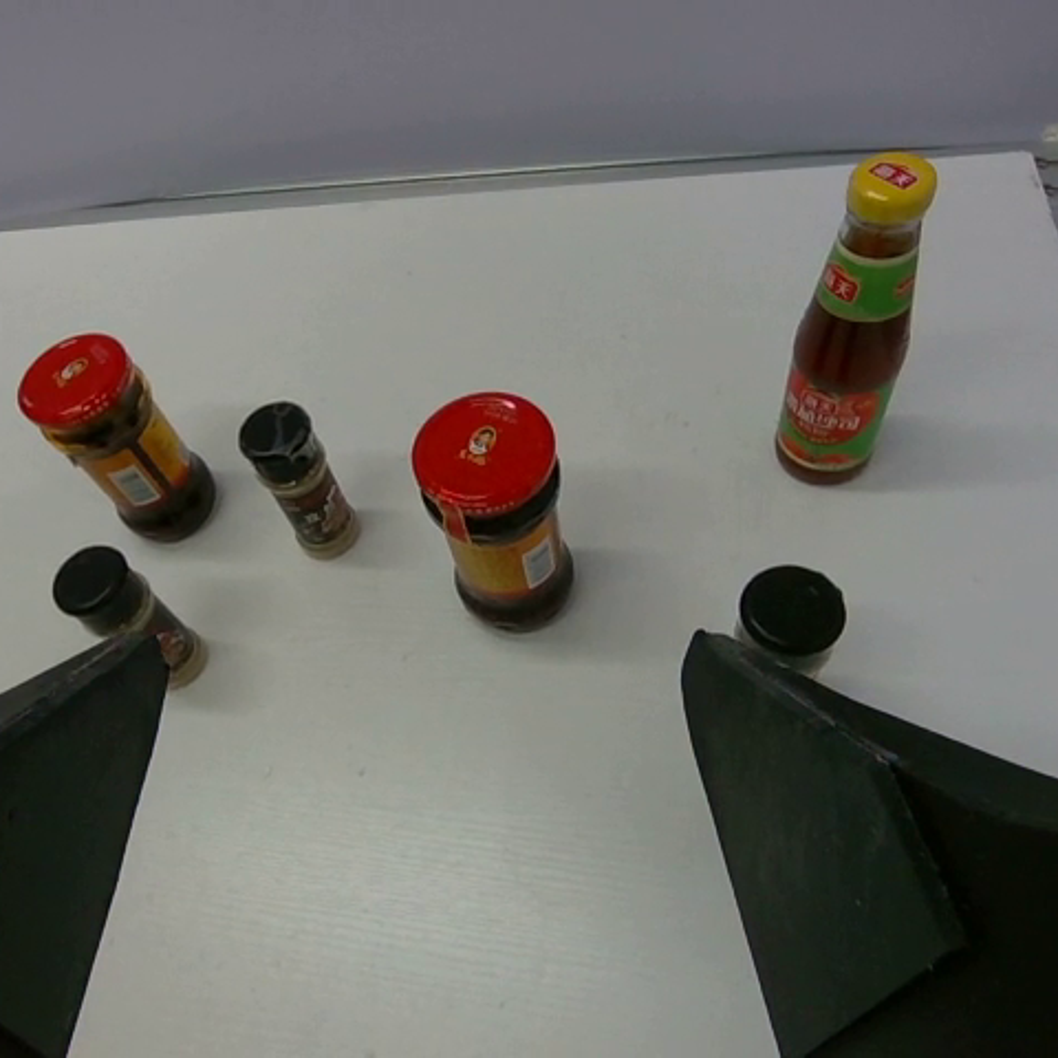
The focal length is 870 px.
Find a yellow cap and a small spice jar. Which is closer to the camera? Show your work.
Yellow cap: at (893, 186), depth ≈ 34.7 cm
Small spice jar: at (281, 441), depth ≈ 45.7 cm
Depths: 34.7 < 45.7
Closer to the camera: yellow cap
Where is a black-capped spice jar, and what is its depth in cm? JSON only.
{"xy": [790, 605], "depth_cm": 35.2}
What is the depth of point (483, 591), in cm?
45.1
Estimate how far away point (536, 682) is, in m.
0.466
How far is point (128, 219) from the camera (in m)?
0.788
